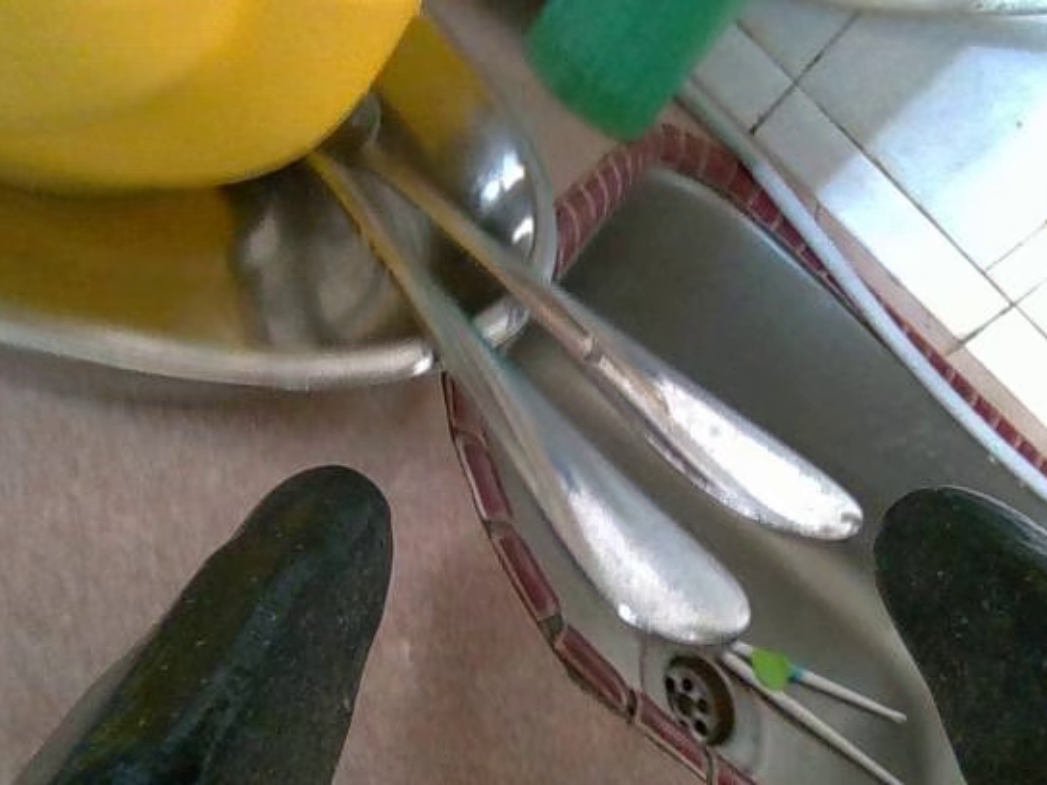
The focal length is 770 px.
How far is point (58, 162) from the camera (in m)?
0.100
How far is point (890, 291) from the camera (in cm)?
44.4
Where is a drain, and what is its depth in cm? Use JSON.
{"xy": [699, 695], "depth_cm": 39.5}
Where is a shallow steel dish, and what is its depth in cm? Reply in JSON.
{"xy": [179, 345], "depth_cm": 9.6}
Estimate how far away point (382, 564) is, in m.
0.094
